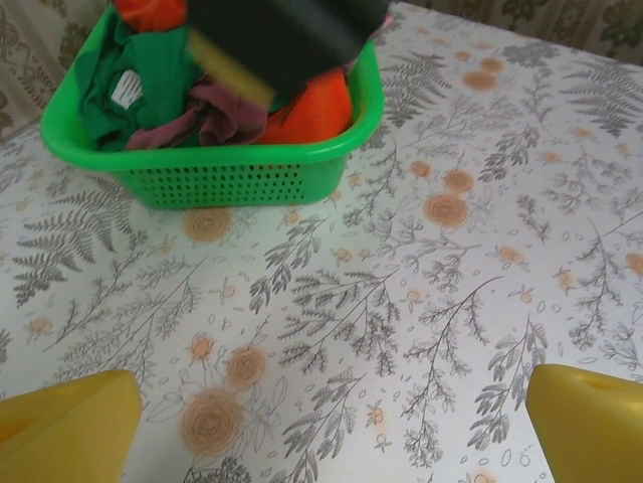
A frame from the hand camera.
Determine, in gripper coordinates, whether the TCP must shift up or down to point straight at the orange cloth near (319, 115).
up

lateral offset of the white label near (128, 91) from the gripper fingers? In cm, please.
16.7 cm left

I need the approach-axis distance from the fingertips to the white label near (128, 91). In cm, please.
27.6 cm

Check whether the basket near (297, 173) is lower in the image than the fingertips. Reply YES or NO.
NO

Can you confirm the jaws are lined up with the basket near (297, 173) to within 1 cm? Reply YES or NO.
NO

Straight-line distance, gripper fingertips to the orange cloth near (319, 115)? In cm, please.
24.9 cm

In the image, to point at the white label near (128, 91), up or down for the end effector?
up

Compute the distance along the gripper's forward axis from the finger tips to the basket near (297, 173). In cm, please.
23.5 cm

